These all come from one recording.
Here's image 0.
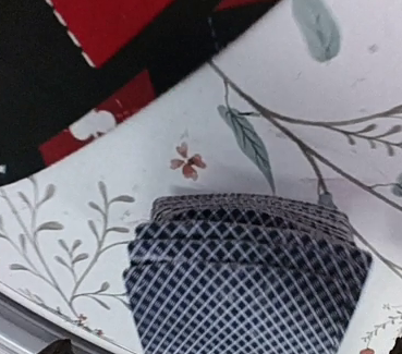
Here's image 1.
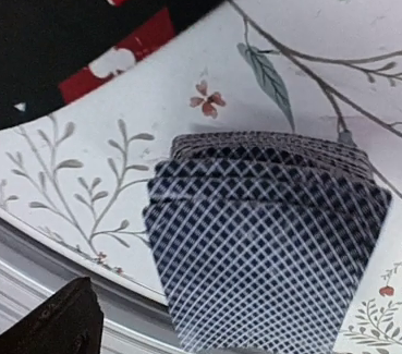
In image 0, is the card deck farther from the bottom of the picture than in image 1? No.
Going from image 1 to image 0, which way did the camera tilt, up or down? Up.
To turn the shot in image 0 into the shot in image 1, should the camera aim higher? No.
